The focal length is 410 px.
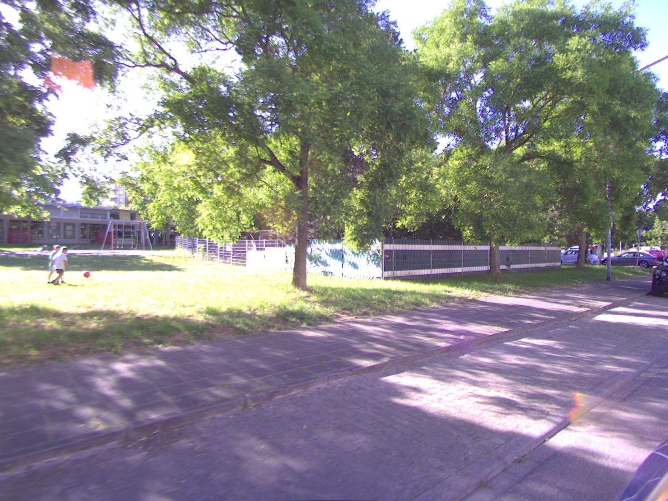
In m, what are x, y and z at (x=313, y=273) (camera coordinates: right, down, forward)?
(-0.92, 1.00, 18.63)

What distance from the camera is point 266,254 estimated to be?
77.9ft

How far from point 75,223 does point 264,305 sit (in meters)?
52.2

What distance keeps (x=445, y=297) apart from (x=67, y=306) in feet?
27.2

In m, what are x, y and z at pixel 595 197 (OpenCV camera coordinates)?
(10.64, -2.07, 16.84)

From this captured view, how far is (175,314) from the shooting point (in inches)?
278

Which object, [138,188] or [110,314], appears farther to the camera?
[138,188]

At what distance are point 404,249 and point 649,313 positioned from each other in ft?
26.8

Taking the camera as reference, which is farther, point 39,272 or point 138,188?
point 39,272

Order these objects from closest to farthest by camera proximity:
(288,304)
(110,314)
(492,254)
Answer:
(110,314) < (288,304) < (492,254)

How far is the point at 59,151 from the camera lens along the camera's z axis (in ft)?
30.3

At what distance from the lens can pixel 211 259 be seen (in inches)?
1241

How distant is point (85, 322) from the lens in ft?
20.3

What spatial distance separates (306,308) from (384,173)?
292cm

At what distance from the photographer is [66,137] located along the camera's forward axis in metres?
9.33

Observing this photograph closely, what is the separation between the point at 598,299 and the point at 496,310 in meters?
4.30

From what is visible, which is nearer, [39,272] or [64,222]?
[39,272]

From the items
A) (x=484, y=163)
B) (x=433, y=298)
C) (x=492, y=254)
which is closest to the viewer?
(x=433, y=298)

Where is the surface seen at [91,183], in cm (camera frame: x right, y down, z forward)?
(-590, -157, 1007)

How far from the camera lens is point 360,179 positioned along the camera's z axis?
8.97m

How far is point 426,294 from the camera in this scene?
10260mm

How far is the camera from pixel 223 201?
13.1 meters

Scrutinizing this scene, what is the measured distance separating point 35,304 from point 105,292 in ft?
8.59
